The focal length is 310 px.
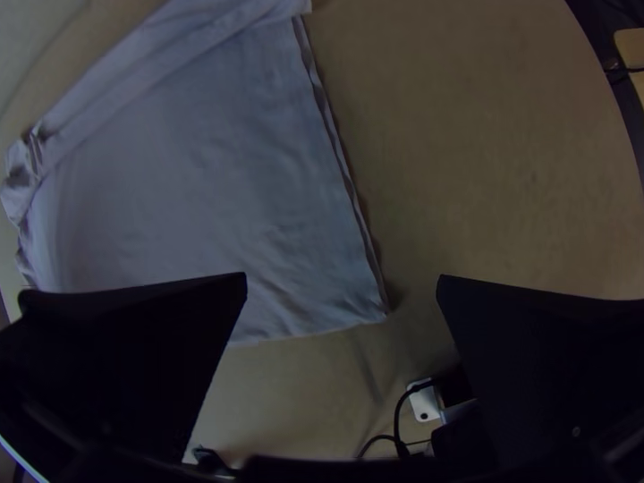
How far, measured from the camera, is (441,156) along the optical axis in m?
0.23

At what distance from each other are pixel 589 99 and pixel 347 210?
0.27 meters

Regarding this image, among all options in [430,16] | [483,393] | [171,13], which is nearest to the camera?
[483,393]

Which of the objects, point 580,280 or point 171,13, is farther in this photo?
point 171,13

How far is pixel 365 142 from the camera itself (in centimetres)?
24.0

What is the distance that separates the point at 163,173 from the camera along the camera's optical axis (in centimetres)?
27.8

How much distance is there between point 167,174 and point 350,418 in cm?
30.6

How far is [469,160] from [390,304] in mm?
138

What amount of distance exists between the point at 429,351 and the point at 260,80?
0.953ft

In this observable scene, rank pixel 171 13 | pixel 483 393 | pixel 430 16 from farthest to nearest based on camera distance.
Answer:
pixel 171 13, pixel 430 16, pixel 483 393

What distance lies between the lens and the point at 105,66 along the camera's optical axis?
0.28 metres

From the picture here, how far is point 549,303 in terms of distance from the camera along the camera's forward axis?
5.4cm

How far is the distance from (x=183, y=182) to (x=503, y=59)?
32.3 cm

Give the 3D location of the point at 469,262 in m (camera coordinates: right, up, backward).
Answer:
(0.123, -0.020, -0.238)

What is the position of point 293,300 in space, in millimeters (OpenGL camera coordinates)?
(-25, -53, -269)

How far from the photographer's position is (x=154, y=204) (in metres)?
0.28

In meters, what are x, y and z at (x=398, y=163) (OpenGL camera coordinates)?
(0.062, 0.063, -0.237)

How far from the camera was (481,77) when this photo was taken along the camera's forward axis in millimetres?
212

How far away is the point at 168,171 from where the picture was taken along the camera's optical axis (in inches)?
10.89

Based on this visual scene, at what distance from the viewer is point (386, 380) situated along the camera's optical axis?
0.872 ft

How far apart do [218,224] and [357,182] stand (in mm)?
131

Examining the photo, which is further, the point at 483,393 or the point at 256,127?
the point at 256,127
